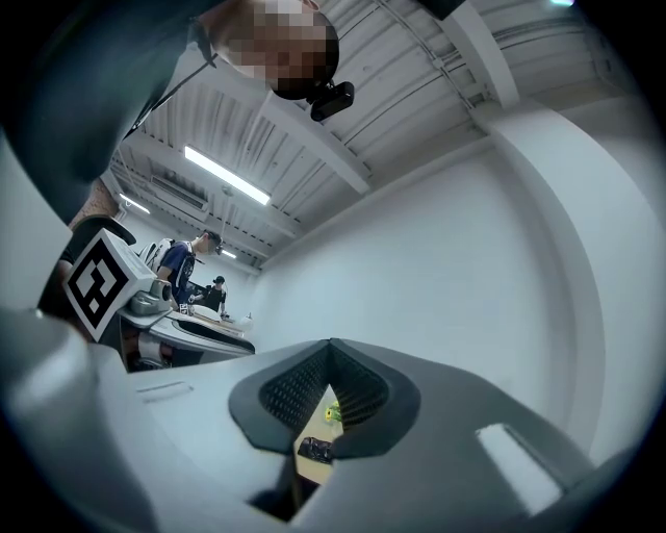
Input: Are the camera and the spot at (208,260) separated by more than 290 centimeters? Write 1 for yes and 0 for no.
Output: 1
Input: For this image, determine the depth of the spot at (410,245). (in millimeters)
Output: ~1102 millimeters
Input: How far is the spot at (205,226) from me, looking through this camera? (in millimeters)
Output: ~3062 millimeters
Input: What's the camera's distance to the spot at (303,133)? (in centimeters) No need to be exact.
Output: ~121 centimeters
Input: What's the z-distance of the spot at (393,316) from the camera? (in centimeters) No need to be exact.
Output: ~98 centimeters
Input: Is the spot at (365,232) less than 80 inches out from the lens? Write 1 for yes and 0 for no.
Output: 1
